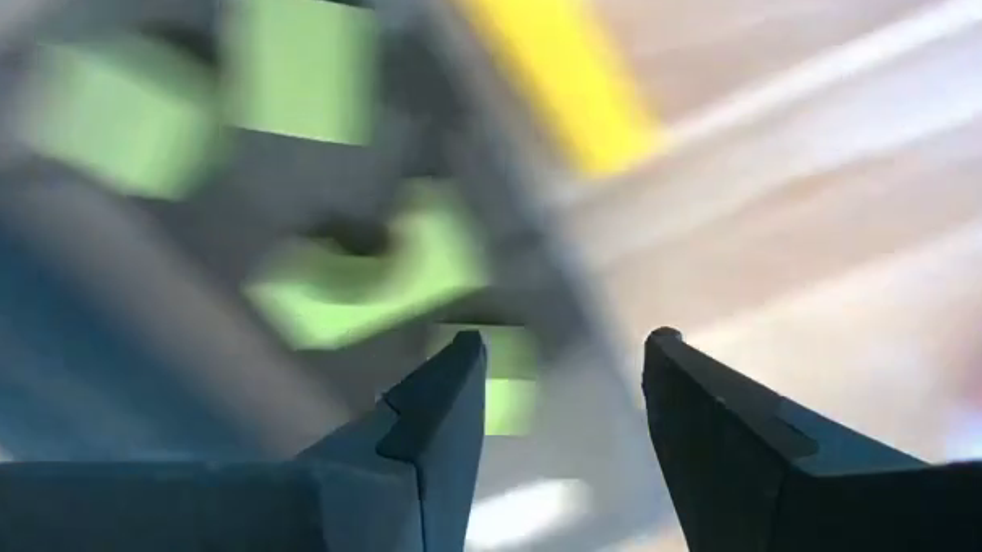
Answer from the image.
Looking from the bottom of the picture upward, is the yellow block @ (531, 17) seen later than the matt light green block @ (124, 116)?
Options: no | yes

yes

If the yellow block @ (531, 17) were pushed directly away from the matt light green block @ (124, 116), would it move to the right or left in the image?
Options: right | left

right

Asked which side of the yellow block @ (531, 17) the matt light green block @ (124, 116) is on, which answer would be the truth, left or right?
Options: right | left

left

